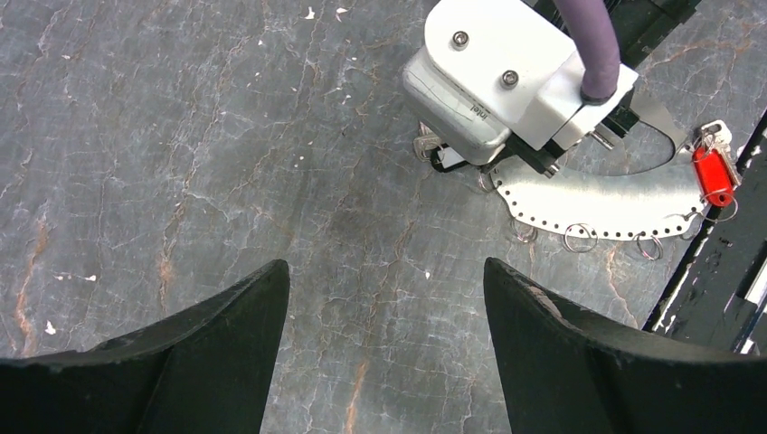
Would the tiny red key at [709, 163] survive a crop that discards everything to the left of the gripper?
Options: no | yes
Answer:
yes
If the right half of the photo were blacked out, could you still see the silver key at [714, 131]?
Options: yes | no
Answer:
no
